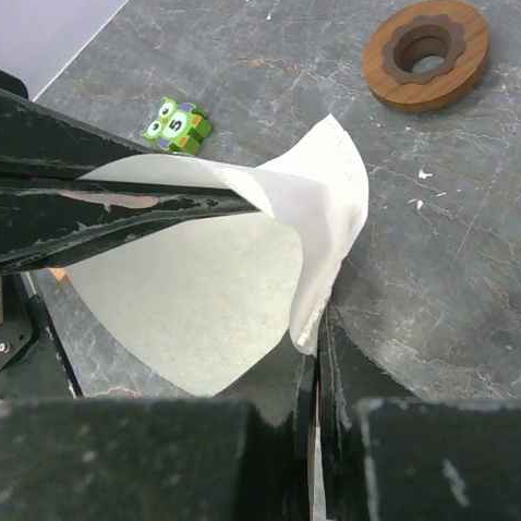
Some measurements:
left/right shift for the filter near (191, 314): Left 0.043 m.
